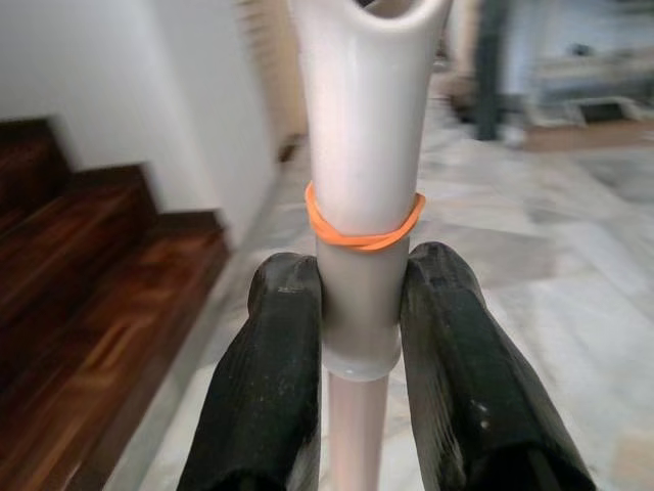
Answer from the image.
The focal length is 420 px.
Along the viewing direction, how far away is the spot at pixel column 396, row 332? Use inches.
Answer: ~4.0 in
Estimate depth: the spot at pixel column 401, row 151. Use inches.
Answer: ~2.8 in
What's the camera's distance to the spot at pixel column 94, row 363? Use inches.
Answer: ~34.4 in
Checking: how far is the spot at pixel column 556, row 348 from my camera right now? Use inches.
Answer: ~37.3 in
So which is further, the spot at pixel column 365, row 357 or the spot at pixel column 75, row 469?
Answer: the spot at pixel column 75, row 469
